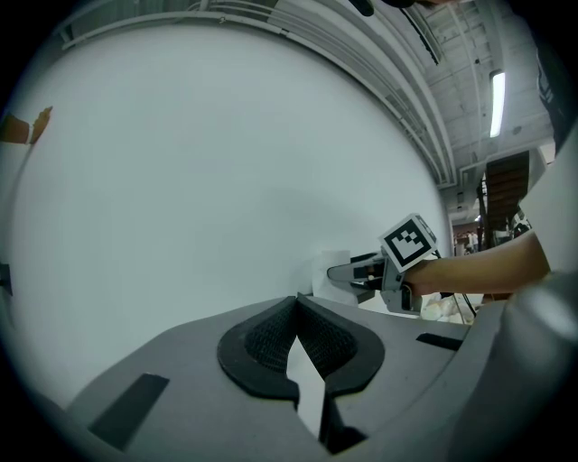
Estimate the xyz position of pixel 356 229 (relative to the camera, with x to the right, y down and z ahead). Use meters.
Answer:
(0.201, -0.003, 0.397)

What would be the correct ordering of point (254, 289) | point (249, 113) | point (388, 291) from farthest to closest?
point (249, 113) → point (254, 289) → point (388, 291)

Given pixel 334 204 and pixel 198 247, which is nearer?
pixel 198 247

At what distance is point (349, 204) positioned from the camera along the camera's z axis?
399 millimetres

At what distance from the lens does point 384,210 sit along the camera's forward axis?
0.510m

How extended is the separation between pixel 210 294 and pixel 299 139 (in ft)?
1.395

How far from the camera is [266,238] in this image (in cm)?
26.2

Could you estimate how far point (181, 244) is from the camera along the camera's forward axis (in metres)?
0.189

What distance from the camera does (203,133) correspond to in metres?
0.223

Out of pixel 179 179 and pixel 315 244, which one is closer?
pixel 179 179

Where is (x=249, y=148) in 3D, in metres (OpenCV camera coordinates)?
(-0.091, -0.183, 0.269)

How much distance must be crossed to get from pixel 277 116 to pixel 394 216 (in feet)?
2.070

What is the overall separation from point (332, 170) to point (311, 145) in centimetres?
10.0

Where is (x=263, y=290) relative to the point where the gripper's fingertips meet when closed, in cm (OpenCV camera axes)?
(-6.0, 5.9, 13.3)

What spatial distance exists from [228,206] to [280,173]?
0.455ft

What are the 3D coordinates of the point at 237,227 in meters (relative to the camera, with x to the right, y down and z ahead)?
(-0.098, -0.005, 0.238)

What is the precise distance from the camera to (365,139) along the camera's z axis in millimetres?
555

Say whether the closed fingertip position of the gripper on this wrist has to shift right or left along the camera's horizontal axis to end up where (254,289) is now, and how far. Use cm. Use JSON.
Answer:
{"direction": "left", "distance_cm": 7.6}

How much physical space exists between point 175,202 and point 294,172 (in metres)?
0.260

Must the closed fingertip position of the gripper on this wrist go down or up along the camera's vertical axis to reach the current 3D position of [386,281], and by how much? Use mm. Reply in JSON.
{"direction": "down", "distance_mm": 26}

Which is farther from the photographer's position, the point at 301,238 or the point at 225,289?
the point at 301,238

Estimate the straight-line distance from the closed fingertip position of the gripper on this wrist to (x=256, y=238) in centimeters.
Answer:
16.4

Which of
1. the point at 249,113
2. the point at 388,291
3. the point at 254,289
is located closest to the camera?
the point at 388,291

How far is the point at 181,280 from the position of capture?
0.591 ft

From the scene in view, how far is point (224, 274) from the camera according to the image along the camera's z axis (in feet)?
0.707

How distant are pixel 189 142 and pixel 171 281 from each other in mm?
265

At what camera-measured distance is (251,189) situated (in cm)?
26.0
